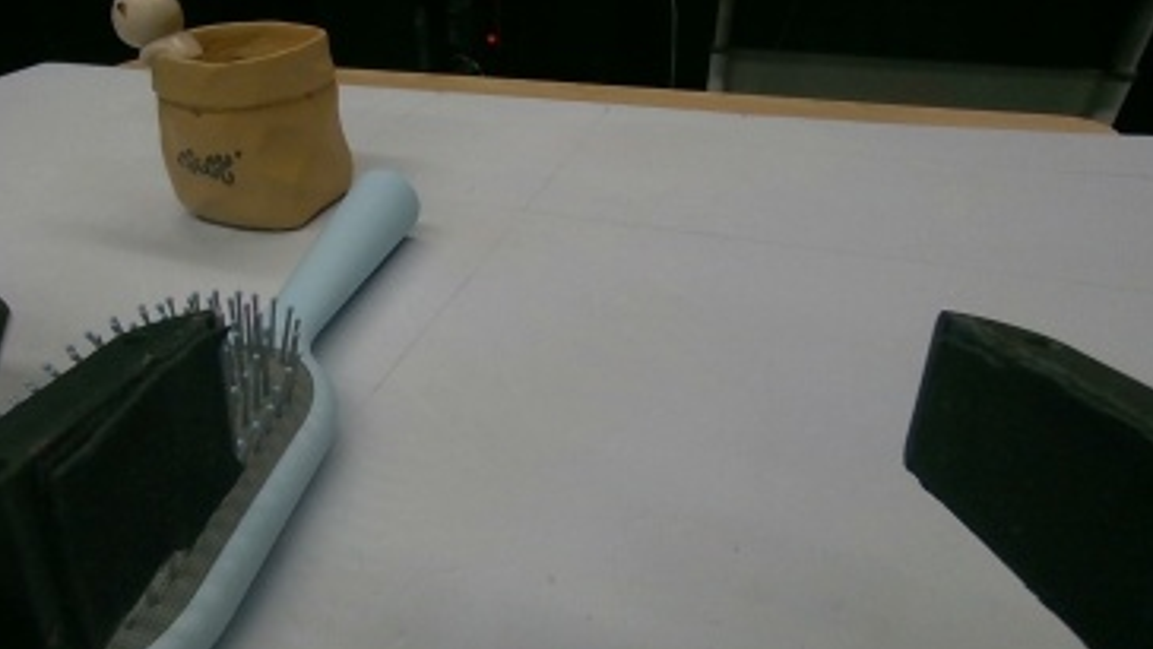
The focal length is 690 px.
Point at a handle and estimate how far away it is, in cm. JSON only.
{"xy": [375, 213], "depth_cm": 27.1}
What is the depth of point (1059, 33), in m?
1.304
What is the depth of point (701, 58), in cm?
158.4
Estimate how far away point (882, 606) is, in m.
0.149
